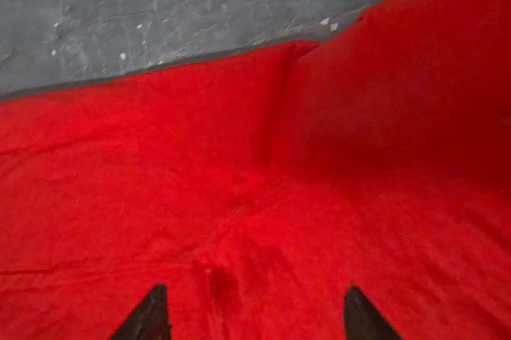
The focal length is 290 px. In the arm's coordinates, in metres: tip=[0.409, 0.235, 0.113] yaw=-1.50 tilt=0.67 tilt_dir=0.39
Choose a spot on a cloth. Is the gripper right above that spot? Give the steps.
Cloth: pixel (219, 286)
Where the gripper would land: (290, 242)
Error right in the picture ≈ -0.048 m
Error up in the picture ≈ -0.028 m
Picture right, in the arm's axes = (cos(yaw), sin(yaw)) = (cos(-1.50), sin(-1.50)) = (0.071, -0.997)
Picture up, in the arm's axes = (-sin(yaw), cos(yaw)) = (0.997, 0.071)
Move = error right × picture right + error up × picture up = -0.048 × (0.071, -0.997) + (-0.028) × (0.997, 0.071) = (-0.031, 0.046) m
Goal = tip + move = (0.409, 0.235) + (-0.031, 0.046) = (0.378, 0.281) m
Distance to move = √((-0.031)² + 0.046²) = 0.055 m
Lined up (within 0.02 m)? 0.055 ≥ 0.02, so no
